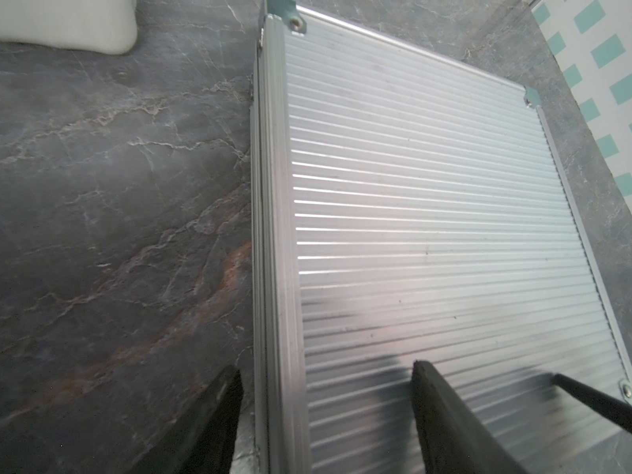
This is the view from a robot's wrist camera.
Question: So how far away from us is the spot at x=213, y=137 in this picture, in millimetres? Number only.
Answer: 160

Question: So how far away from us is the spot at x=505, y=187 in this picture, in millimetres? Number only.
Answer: 152

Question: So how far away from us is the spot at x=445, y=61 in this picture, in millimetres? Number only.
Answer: 165

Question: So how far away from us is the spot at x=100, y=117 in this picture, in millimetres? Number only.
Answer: 140

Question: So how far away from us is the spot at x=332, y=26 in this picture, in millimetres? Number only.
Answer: 136

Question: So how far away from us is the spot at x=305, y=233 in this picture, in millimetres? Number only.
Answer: 101

